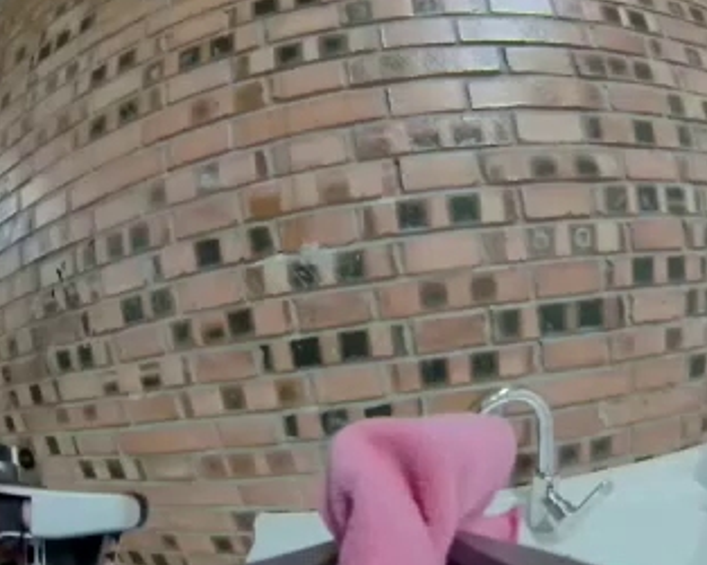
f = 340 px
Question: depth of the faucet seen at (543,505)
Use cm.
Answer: 39.1 cm.

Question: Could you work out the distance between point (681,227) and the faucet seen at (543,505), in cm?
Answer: 53.5 cm.

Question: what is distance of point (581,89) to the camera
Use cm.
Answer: 47.2 cm.

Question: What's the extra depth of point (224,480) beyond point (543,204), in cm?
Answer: 7.5 cm.

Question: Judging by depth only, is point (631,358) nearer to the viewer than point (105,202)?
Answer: Yes.

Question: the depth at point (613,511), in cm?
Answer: 38.0 cm.

